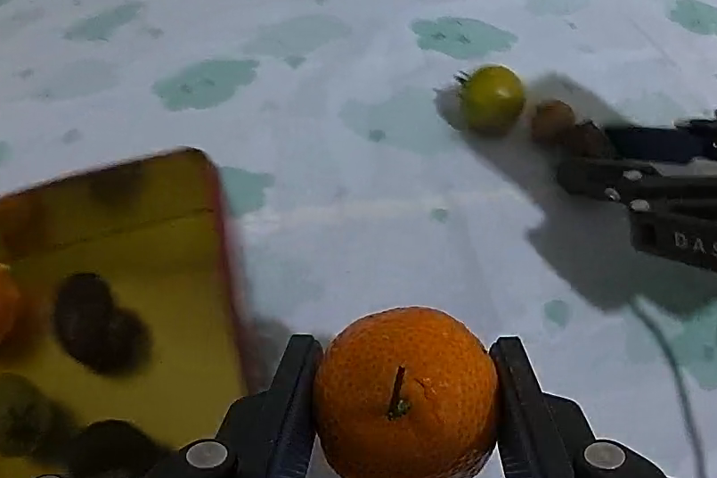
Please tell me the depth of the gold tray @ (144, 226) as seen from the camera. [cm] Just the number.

25

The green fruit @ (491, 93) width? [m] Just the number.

0.03

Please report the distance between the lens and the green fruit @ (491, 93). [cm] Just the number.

27

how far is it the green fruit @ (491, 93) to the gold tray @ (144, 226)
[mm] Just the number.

187

